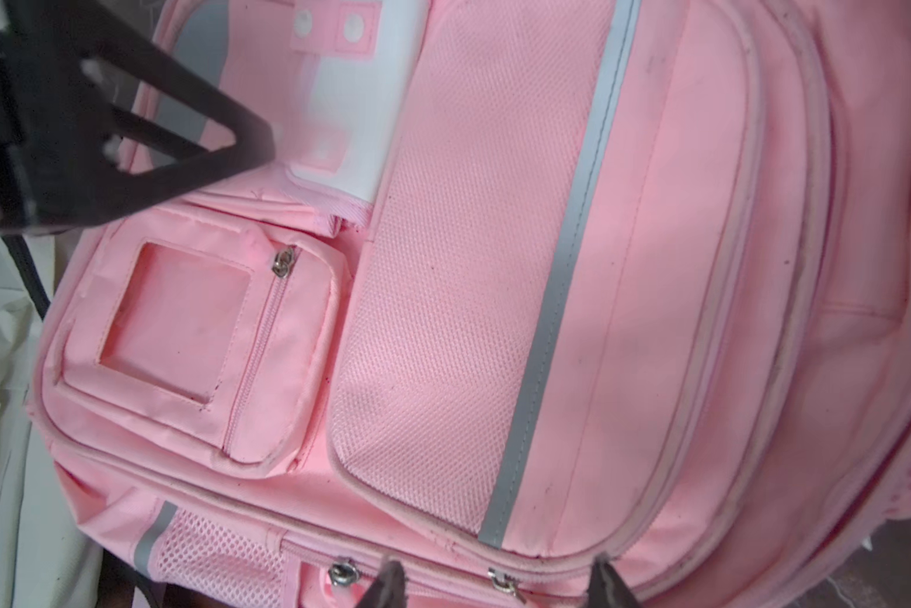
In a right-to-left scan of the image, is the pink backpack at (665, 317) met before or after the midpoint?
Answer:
Before.
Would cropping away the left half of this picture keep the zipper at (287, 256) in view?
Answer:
No.
